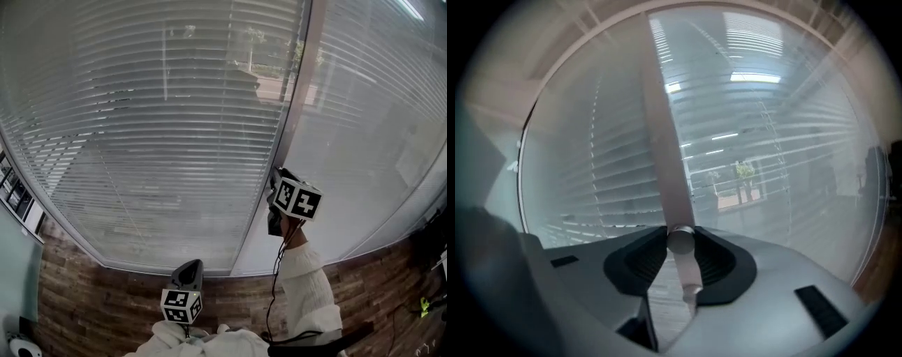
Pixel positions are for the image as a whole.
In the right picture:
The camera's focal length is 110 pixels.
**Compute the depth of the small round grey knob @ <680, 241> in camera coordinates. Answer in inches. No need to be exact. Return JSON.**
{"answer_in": 4}

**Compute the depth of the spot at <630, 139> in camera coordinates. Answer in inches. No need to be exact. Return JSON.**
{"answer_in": 6}

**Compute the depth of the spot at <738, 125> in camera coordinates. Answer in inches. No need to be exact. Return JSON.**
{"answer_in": 6}

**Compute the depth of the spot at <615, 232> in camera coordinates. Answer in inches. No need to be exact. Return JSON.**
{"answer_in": 7}

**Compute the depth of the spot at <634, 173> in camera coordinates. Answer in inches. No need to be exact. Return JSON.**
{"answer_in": 6}

